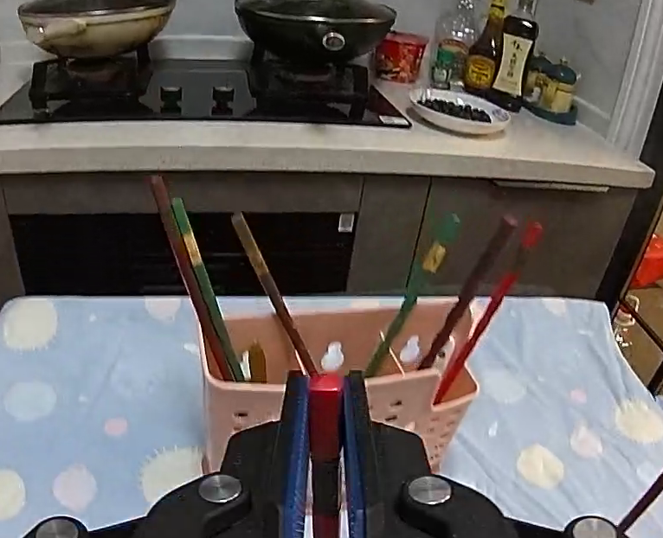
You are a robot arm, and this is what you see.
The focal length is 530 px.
Give me the depth of the surface at (563, 248). (Unit: cm) approx. 105.3 cm
Range to the surface at (0, 303) (cm)? approx. 84.3 cm
Is the surface at (58, 353) less than 80 cm from the camera? Answer yes or no. yes
